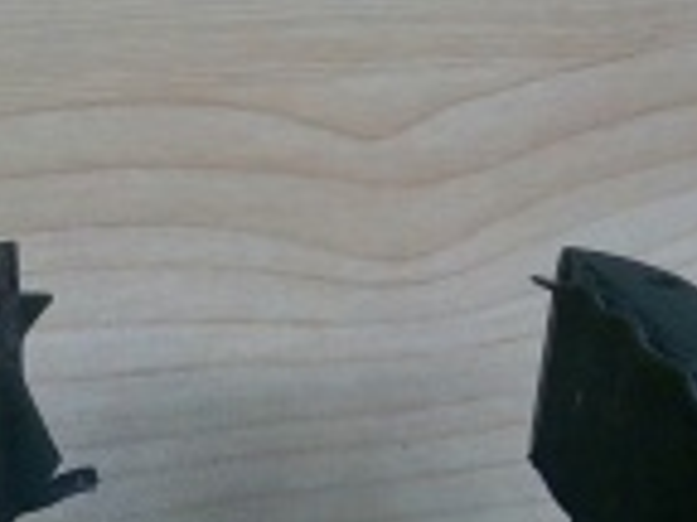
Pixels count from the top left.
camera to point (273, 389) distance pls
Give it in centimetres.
Close to 14.7 centimetres.

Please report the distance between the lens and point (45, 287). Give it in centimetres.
14.8 centimetres or so.

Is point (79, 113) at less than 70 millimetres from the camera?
no

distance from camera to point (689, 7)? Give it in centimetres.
It's roughly 21.8 centimetres from the lens.

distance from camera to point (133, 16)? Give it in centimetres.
18.5 centimetres from the camera.

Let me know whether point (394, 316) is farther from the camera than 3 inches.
yes

